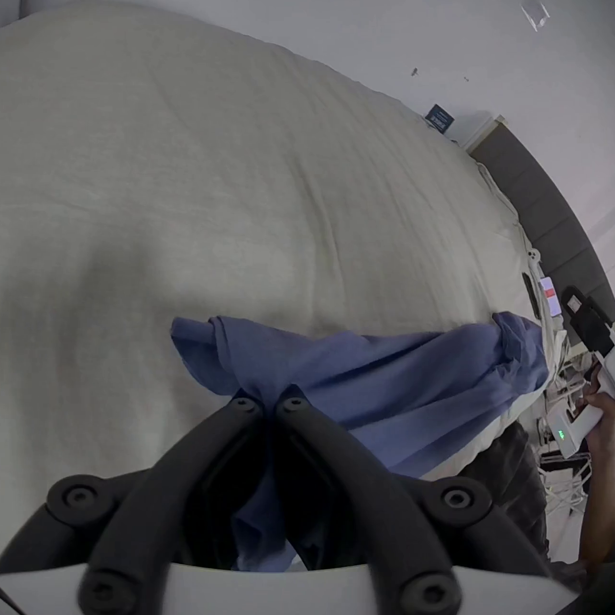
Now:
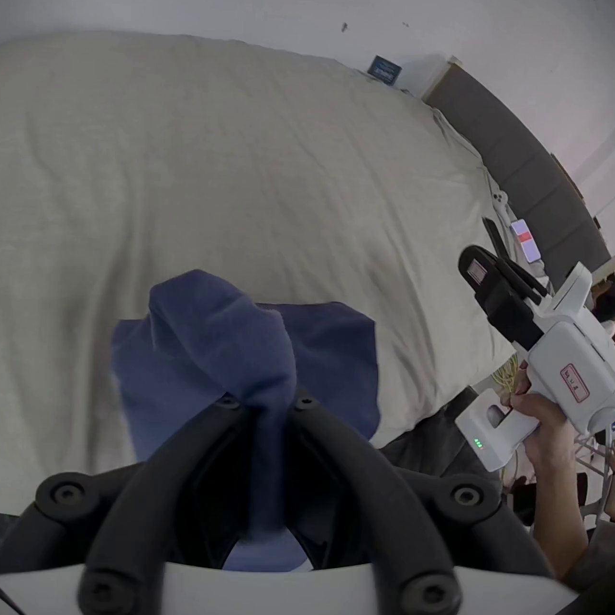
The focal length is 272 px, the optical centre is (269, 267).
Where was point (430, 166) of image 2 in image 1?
[488, 219]
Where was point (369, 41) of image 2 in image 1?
[433, 89]
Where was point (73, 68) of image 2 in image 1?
[187, 44]
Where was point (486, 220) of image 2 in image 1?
[524, 275]
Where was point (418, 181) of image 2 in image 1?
[484, 233]
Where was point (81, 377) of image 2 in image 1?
hidden
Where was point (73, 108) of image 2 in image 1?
[209, 83]
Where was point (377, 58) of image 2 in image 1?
[435, 106]
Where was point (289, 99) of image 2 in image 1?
[390, 136]
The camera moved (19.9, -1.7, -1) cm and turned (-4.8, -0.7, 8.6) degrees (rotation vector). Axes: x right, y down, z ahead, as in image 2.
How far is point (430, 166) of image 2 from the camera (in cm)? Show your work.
In image 1: (488, 219)
Lens distortion: too large to triangulate
Depth ≈ 63.5 cm
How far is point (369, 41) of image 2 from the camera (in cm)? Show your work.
In image 1: (433, 89)
Lens distortion: too large to triangulate
Depth ≈ 86.9 cm
